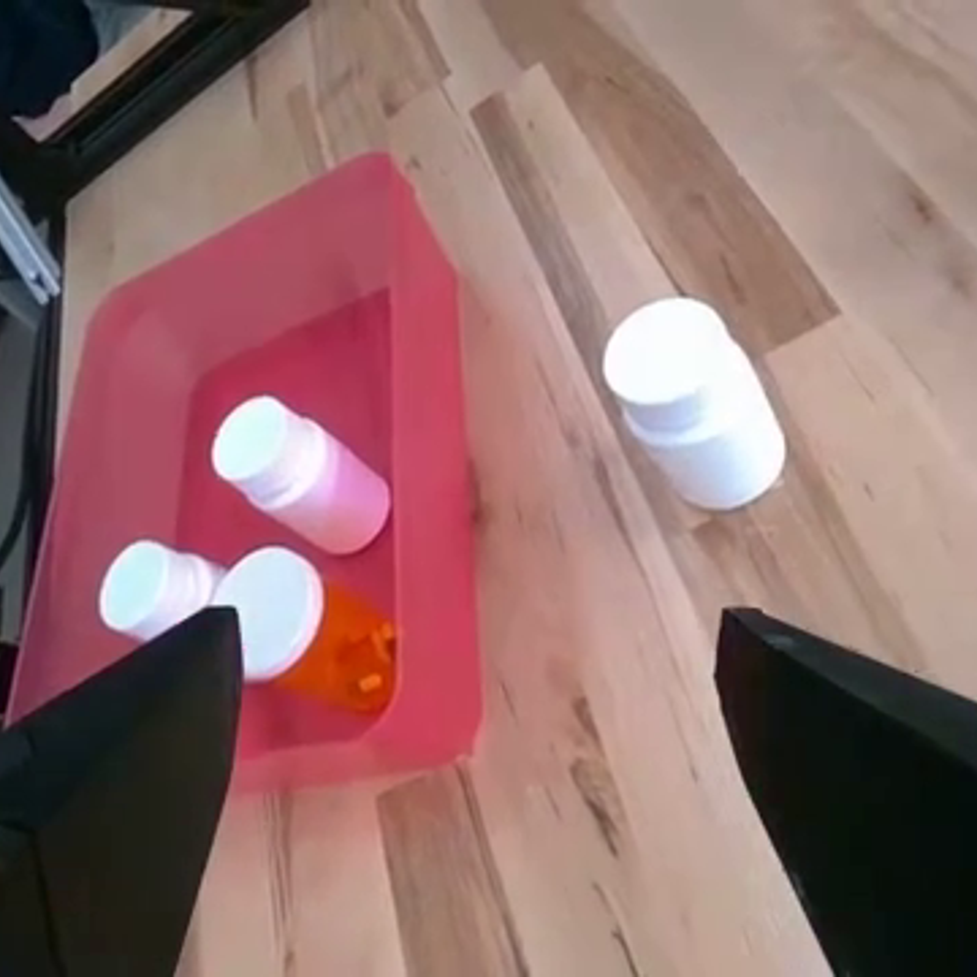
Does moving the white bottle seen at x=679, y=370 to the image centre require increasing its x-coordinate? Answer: No
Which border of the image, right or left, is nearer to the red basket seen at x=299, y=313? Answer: Left
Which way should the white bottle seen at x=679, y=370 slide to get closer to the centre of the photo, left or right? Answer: Left
